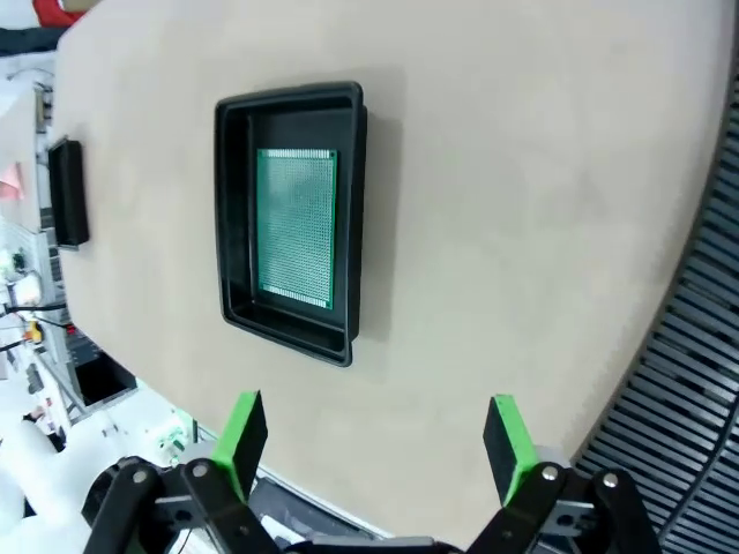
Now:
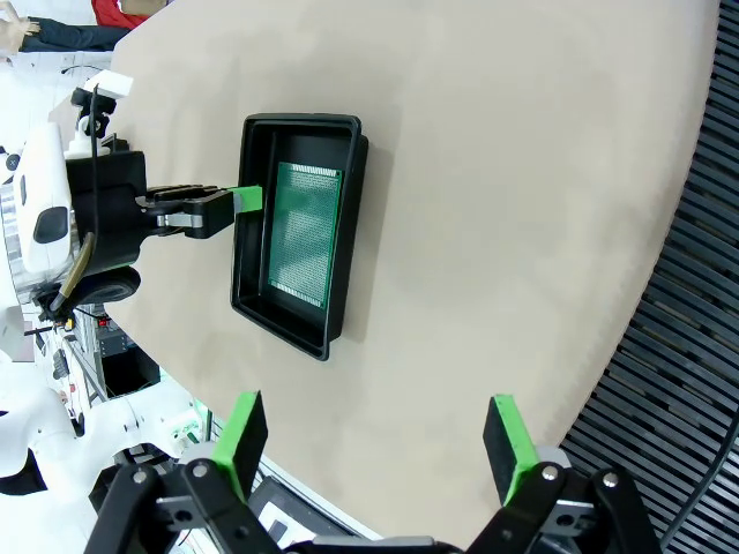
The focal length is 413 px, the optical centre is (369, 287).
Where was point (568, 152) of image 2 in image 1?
[591, 128]
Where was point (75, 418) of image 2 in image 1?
[55, 432]
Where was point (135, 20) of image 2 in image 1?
[77, 16]
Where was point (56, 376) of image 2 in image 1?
[31, 391]
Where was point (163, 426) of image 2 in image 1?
[147, 437]
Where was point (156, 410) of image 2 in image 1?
[139, 420]
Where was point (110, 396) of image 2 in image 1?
[87, 405]
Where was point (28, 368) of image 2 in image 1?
[3, 386]
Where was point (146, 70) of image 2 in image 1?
[95, 64]
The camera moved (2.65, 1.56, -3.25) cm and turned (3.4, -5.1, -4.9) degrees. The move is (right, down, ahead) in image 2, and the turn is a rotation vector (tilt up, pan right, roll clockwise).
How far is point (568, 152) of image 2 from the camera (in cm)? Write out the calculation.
In image 1: (591, 128)
Lens distortion: too large to triangulate
Depth by eye ≈ 21.8 cm
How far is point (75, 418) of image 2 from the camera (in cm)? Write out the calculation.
In image 1: (55, 432)
Lens distortion: too large to triangulate
Depth by eye ≈ 191.5 cm
